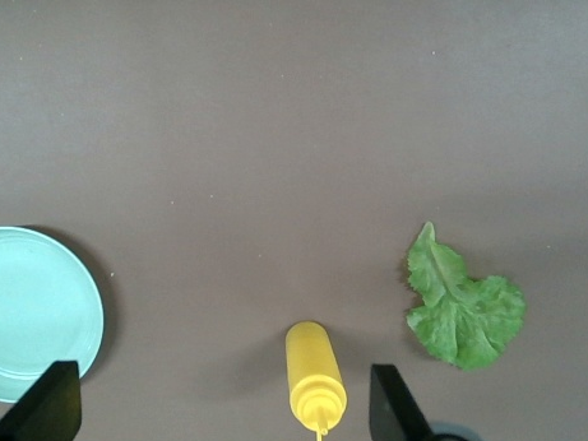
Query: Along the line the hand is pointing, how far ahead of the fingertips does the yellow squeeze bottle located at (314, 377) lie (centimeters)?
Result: Still 24.0 centimeters.
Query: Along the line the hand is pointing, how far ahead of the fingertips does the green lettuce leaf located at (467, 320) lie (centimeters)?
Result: Still 35.6 centimeters.
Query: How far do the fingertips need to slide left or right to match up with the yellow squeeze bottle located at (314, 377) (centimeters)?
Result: Something like 5.7 centimeters to the right.
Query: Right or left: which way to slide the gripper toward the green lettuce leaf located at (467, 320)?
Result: Right!
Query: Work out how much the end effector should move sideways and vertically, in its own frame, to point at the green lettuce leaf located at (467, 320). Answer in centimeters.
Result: The gripper should go 23.7 centimeters to the right and 11.8 centimeters down.
